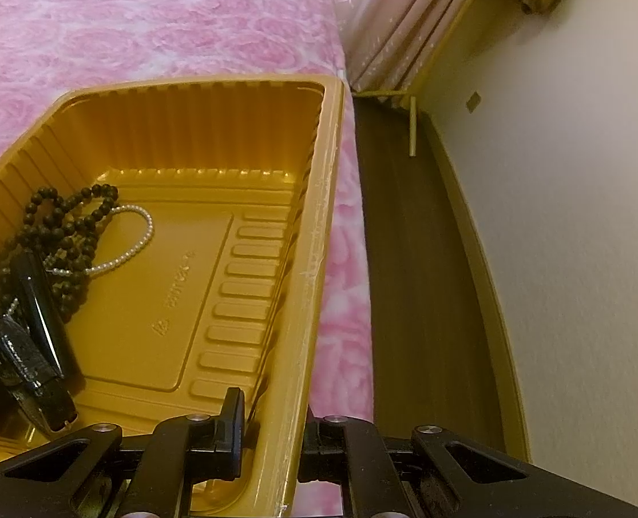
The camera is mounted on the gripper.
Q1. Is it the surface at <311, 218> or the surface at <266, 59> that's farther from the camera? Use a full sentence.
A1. Of the surface at <311, 218> and the surface at <266, 59>, the one farther from the camera is the surface at <266, 59>.

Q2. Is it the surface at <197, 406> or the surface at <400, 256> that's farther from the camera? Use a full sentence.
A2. Of the surface at <197, 406> and the surface at <400, 256>, the one farther from the camera is the surface at <400, 256>.

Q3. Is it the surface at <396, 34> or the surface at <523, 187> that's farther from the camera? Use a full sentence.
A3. Of the surface at <396, 34> and the surface at <523, 187>, the one farther from the camera is the surface at <396, 34>.

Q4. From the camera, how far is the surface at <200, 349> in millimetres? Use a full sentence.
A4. The z-distance from the camera to the surface at <200, 349> is 201 millimeters.

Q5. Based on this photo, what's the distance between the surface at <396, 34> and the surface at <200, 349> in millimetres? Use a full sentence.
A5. The Euclidean distance from the surface at <396, 34> to the surface at <200, 349> measures 1946 millimeters.

